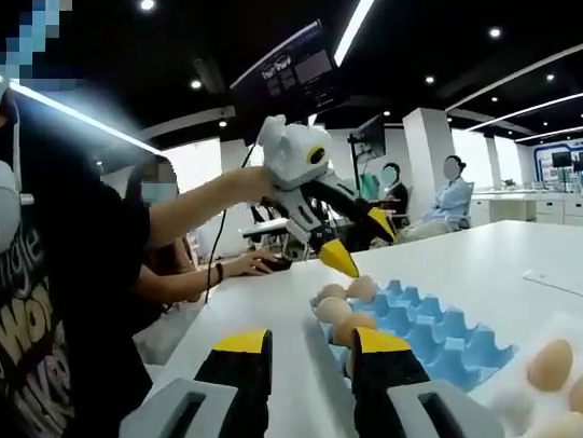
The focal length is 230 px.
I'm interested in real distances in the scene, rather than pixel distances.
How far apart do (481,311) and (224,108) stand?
427.7 centimetres

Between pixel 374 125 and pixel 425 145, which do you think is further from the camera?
pixel 425 145

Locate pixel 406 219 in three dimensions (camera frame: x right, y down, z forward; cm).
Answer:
(131.7, 0.2, 236.2)

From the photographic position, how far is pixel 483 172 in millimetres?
4161

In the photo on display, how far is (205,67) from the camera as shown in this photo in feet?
7.629

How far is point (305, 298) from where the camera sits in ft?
1.296

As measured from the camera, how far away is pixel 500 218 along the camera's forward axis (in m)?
2.008

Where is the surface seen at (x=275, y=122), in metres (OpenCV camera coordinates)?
(-0.020, -0.109, 0.240)

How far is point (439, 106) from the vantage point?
11.475ft

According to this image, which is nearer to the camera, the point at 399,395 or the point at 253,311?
the point at 399,395

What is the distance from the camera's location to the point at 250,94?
93.9cm

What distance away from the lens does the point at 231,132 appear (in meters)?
4.498

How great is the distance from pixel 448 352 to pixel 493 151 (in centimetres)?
705.9

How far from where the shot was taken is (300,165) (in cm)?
25.1

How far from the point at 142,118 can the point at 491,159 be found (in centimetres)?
817.7

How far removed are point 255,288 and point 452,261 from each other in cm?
45.4

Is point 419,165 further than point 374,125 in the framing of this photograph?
Yes
